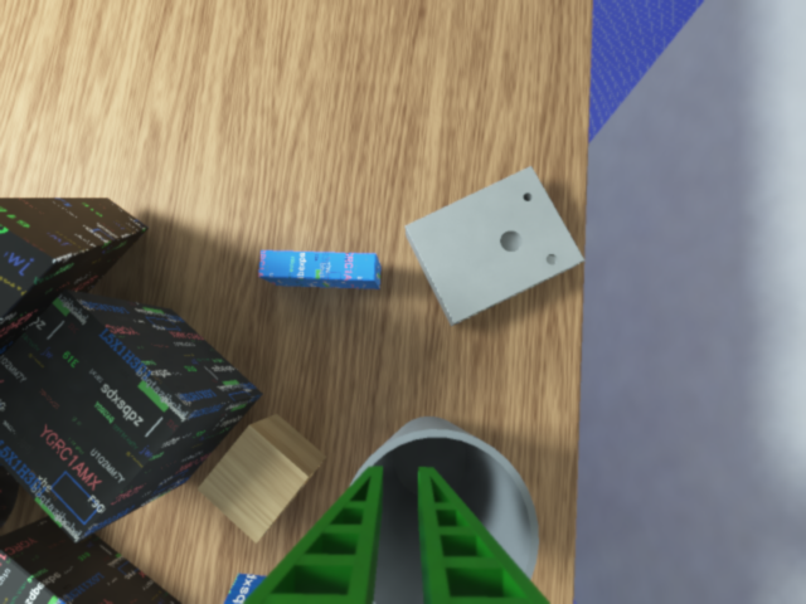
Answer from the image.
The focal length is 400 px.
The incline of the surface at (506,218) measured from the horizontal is 0 deg.
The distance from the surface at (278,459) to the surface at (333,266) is 5in.
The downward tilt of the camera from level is 82 deg.
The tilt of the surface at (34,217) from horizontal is 90 deg.
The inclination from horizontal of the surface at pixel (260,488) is 0 deg.
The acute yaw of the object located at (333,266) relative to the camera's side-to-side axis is 2 deg.
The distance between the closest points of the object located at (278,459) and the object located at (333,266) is 3in.
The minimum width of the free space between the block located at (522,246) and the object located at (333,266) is 1in.
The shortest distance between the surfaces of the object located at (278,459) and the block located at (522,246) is 5in.
